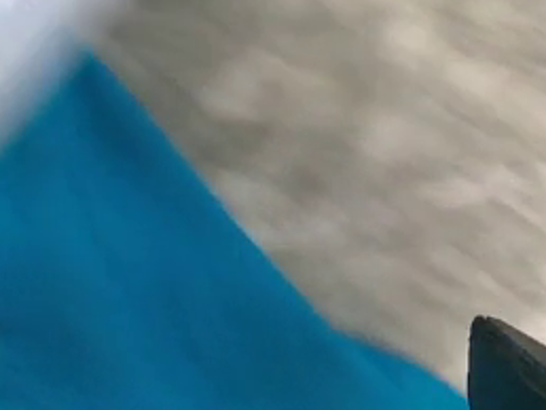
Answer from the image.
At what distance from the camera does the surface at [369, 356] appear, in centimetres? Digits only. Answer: 22.4
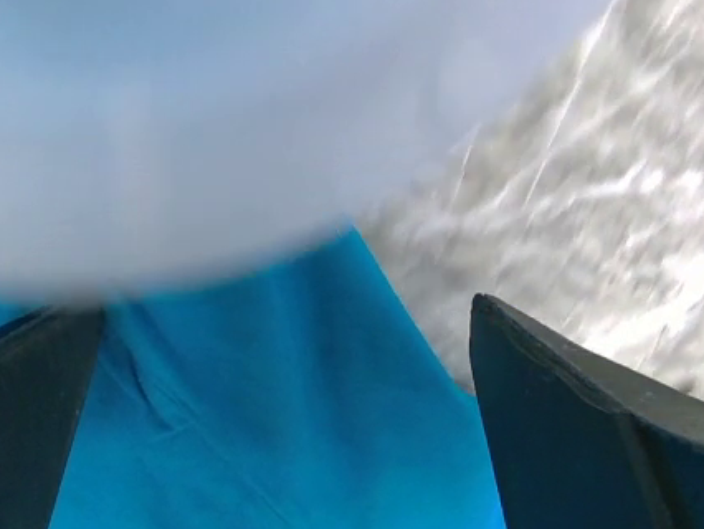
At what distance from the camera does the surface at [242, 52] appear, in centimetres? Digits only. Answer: 13.8
